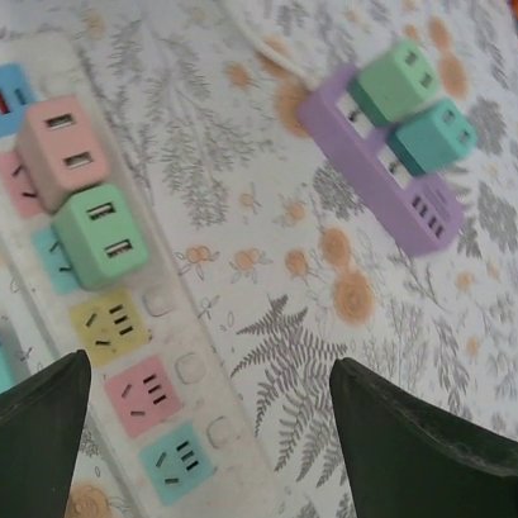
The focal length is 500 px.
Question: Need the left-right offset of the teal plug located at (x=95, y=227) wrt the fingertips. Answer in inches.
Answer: left: 2.0

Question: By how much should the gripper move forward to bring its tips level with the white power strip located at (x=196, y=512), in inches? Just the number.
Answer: 0.3

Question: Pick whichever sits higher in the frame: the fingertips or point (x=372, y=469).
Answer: the fingertips

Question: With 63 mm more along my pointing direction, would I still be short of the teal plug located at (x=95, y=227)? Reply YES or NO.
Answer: YES

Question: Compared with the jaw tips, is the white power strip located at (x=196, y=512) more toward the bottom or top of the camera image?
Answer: bottom

